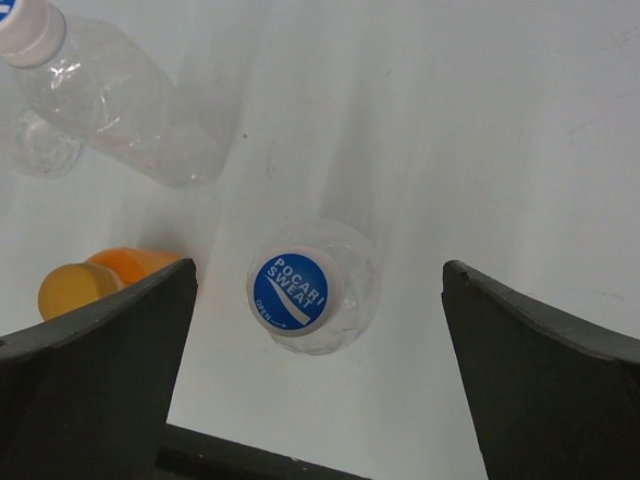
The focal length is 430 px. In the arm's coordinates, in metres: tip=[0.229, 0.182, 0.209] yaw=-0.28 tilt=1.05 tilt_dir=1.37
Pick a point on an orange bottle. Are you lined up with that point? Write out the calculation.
Orange bottle: pixel (72, 286)
Going straight down, the gripper lands at: (317, 269)
Error right in the image ≈ -0.153 m
Error up in the image ≈ -0.006 m
Image right, in the arm's axes = (cos(yaw), sin(yaw)) = (cos(-0.28), sin(-0.28)) = (0.961, -0.276)
Image up, in the arm's axes = (-sin(yaw), cos(yaw)) = (0.276, 0.961)
Move = error right × image right + error up × image up = -0.153 × (0.961, -0.276) + (-0.006) × (0.276, 0.961) = (-0.149, 0.036) m
Goal = tip + move = (0.229, 0.182) + (-0.149, 0.036) = (0.080, 0.218) m
Length of the move = √((-0.149)² + 0.036²) = 0.153 m
Lined up (within 0.02 m)? 0.153 ≥ 0.02, so no
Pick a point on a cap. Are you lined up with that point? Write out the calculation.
Cap: pixel (12, 17)
Going straight down, the gripper lands at: (317, 269)
Error right in the image ≈ -0.116 m
Error up in the image ≈ 0.096 m
Image right, in the arm's axes = (cos(yaw), sin(yaw)) = (cos(-0.28), sin(-0.28)) = (0.961, -0.276)
Image up, in the arm's axes = (-sin(yaw), cos(yaw)) = (0.276, 0.961)
Move = error right × image right + error up × image up = -0.116 × (0.961, -0.276) + 0.096 × (0.276, 0.961) = (-0.085, 0.124) m
Goal = tip + move = (0.229, 0.182) + (-0.085, 0.124) = (0.144, 0.306) m
Length of the move = √((-0.085)² + 0.124²) = 0.150 m
Lined up (within 0.02 m)? 0.150 ≥ 0.02, so no
